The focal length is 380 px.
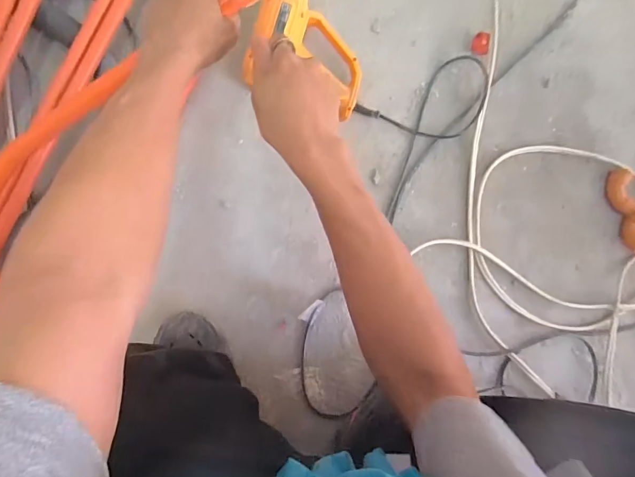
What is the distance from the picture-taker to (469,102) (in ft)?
2.300

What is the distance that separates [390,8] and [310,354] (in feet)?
2.067

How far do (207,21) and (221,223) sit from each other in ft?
1.027

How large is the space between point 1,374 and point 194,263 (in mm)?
444

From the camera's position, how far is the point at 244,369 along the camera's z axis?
635 millimetres

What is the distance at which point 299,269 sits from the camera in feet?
2.090

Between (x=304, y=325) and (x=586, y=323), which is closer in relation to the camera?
(x=304, y=325)

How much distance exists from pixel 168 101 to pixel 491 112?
0.609 m

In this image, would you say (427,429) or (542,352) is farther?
(542,352)

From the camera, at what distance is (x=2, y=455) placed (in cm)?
13.6

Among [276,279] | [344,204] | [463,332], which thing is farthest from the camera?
[463,332]

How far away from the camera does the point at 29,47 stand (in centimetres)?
55.7

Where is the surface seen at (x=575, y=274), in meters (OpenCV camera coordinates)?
(0.482, 0.067, 0.748)

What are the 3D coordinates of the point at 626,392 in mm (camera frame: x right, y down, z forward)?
(596, 299, 779)

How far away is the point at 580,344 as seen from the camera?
0.749m

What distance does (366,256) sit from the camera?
33.3 centimetres

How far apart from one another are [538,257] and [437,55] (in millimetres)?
417

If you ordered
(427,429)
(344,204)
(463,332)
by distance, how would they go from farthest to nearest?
(463,332) > (344,204) > (427,429)

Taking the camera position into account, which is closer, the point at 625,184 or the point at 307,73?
the point at 307,73

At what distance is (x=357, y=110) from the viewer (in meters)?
0.663

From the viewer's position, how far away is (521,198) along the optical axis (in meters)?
0.717

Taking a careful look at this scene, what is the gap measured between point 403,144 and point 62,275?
1.935 feet

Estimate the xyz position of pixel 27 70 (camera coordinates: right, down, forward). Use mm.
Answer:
(-460, -265, 561)
